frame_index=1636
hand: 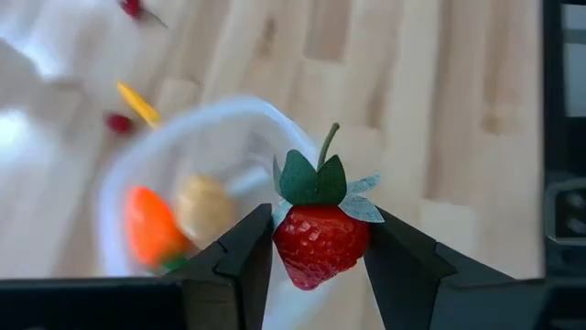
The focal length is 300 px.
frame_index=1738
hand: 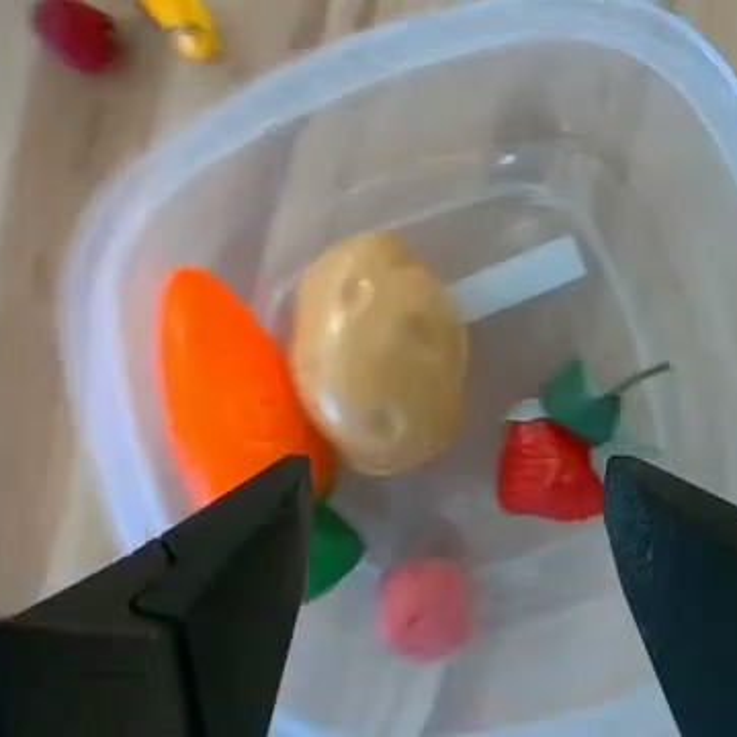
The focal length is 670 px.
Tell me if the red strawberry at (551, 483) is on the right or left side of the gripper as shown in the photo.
Right
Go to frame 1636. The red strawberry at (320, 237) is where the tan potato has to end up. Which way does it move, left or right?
Right
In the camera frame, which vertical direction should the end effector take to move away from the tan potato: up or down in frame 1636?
Up
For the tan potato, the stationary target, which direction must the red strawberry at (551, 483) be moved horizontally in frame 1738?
Left
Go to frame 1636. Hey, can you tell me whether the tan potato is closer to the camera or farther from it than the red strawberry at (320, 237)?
Farther
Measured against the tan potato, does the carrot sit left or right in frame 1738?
Left
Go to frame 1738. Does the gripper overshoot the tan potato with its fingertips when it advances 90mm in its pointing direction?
Yep
